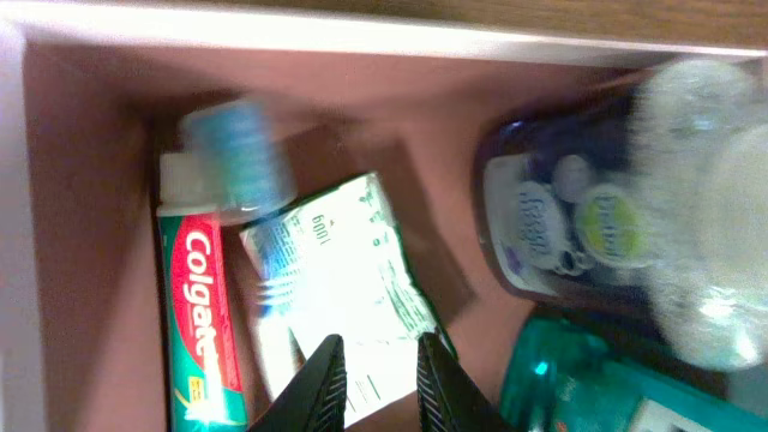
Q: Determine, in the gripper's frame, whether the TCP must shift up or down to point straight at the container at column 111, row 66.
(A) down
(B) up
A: B
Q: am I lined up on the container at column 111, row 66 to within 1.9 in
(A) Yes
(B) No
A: B
